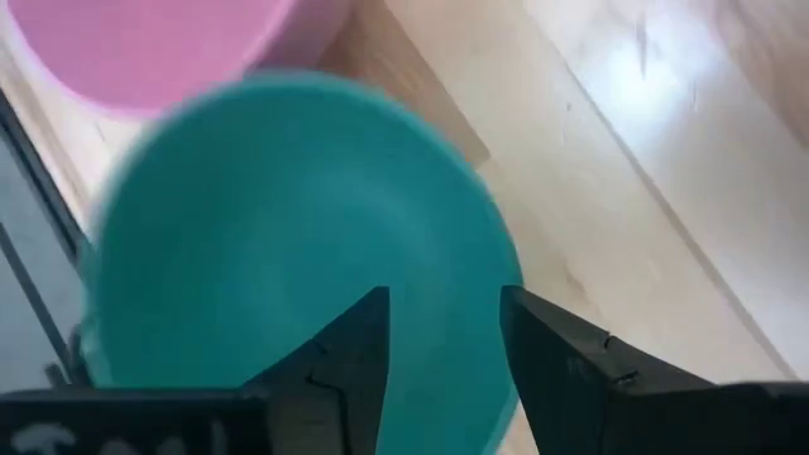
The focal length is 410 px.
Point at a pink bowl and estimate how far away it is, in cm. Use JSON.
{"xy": [135, 52], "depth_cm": 17.5}
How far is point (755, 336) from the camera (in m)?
0.151
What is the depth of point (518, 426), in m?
0.182
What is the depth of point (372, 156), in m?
0.160
